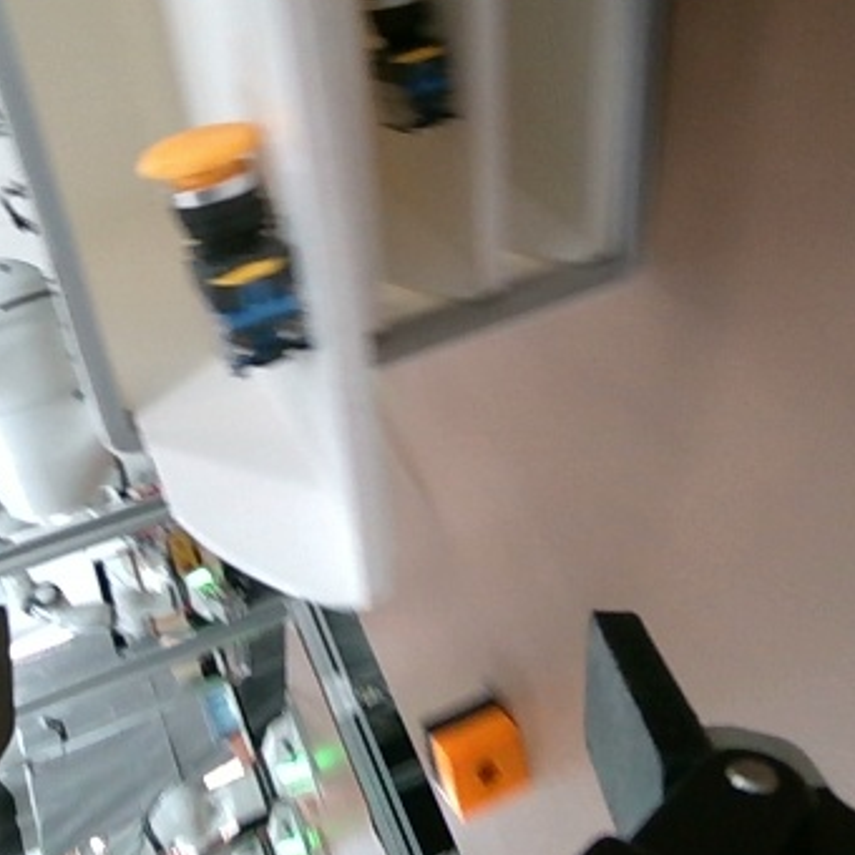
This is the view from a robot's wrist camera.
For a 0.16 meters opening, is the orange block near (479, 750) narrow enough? yes
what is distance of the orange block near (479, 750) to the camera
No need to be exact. roughly 90 centimeters
